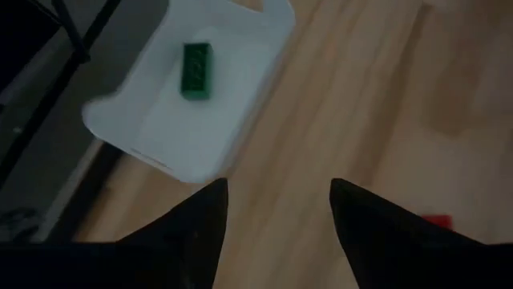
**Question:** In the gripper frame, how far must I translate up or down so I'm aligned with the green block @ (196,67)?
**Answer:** Move the gripper 3.9 cm up.

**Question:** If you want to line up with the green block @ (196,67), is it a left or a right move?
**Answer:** Left, I think.

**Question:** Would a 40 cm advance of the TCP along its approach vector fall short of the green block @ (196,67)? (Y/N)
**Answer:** N

